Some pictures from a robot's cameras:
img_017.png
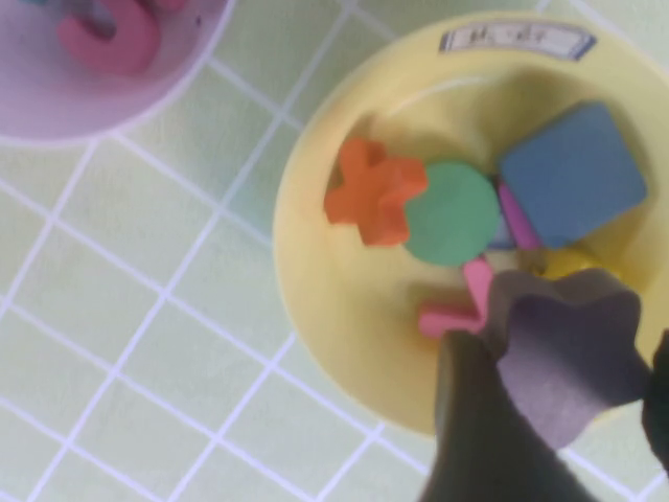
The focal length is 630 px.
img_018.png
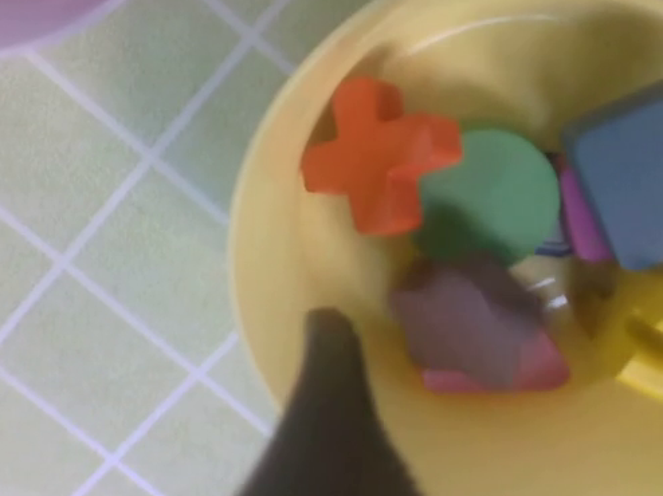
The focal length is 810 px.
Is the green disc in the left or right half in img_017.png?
Right
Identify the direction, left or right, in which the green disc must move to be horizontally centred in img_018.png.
Left
